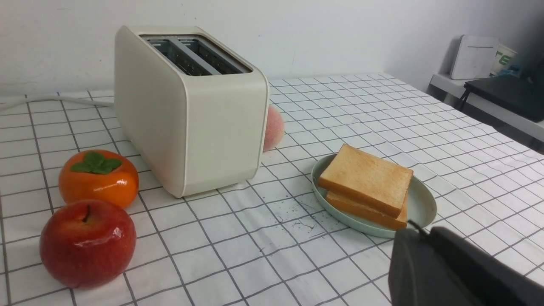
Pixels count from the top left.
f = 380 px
I want to know how far the plate seen at x=421, y=206 is from the camera. Answer in a sentence. -> I'd say 57.7 centimeters.
If I'm looking through this camera, how far away is the spot at pixel x=443, y=25? Tell me briefly. -> 129.2 centimeters.
What's the spatial distance between the spot at pixel x=443, y=25 and the plate seen at x=421, y=206? Tell me briefly. -> Estimated: 94.7 centimeters.
I want to know how far the spot at pixel x=96, y=224 is from the camera. Answer in a sentence. -> The spot at pixel x=96, y=224 sits about 35.0 centimeters away.
What's the camera's distance to the spot at pixel x=205, y=269? Answer in a sentence. -> I'd say 41.1 centimeters.
How far is the spot at pixel x=363, y=217 located from the spot at pixel x=303, y=293? Answer in a sentence. -> It comes to 15.4 centimeters.
